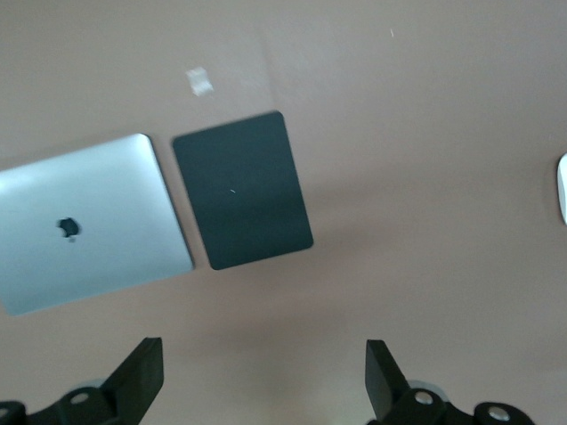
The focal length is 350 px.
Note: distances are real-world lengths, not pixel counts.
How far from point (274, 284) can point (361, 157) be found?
0.235 metres

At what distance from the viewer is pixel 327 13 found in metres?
0.453

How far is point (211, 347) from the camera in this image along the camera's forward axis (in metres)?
0.567

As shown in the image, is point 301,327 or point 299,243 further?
point 301,327

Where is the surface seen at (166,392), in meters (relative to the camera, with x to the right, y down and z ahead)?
(-0.201, 0.310, 0.587)

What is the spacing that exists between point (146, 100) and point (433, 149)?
1.349ft

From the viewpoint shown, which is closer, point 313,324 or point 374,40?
point 374,40

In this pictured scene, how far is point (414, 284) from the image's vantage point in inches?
21.46

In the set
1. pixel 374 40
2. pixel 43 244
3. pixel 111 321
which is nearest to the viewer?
pixel 374 40

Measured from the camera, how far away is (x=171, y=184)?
50.4 centimetres

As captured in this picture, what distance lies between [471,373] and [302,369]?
29.4cm

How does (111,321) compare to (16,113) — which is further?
(111,321)

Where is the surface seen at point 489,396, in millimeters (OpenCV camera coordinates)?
(364, 325, 597)

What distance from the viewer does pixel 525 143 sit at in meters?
0.494

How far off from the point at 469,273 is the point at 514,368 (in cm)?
20.6

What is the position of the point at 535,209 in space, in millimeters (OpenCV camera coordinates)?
(384, -4, 518)

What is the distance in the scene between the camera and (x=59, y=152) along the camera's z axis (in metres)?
0.491

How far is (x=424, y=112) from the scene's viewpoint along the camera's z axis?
48.3 centimetres

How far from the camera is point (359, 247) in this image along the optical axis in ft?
1.736

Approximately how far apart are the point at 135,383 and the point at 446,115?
19.70 inches

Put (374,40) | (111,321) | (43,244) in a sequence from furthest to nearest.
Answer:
1. (111,321)
2. (43,244)
3. (374,40)

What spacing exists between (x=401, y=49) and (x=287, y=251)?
32.6cm

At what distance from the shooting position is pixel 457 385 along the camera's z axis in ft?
1.940
